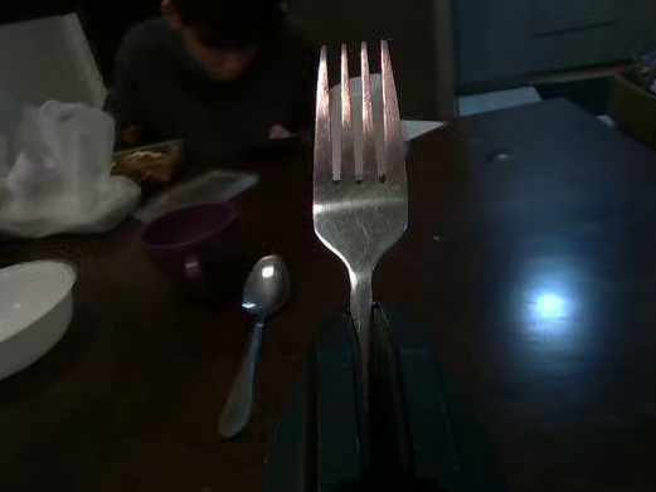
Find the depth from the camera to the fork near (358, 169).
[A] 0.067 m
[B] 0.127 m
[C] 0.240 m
B
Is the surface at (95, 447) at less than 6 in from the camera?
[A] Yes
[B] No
B
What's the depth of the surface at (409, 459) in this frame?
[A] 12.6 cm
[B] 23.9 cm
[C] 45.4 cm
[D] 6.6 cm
D
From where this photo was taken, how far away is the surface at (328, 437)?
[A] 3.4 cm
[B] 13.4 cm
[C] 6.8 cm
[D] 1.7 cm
C
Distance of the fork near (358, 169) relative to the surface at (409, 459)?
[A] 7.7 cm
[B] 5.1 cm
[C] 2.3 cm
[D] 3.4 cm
A
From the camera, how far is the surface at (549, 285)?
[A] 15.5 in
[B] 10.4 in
A
